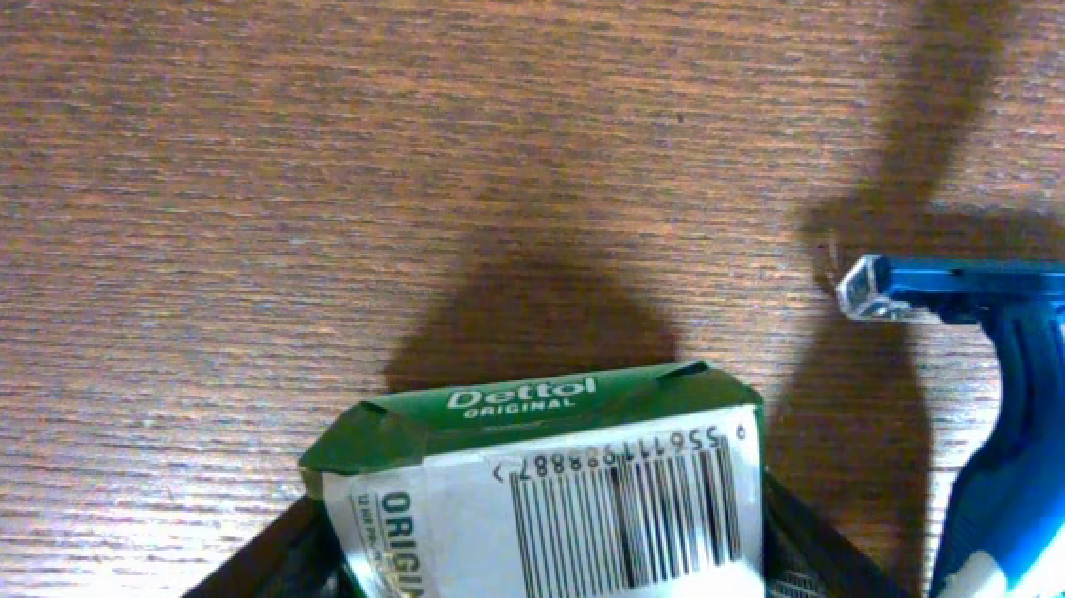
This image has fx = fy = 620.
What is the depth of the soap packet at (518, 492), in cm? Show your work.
True size ≈ 5.3 cm
Edges: (309, 492), (763, 492)
Apparent size = 763 - 309 = 454 px
Depth = focal length * true size / apparent size = 620 * 5.3 / 454 = 7.2 cm
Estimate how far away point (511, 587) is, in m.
0.070
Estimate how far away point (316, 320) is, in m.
0.097
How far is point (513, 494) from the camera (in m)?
0.069
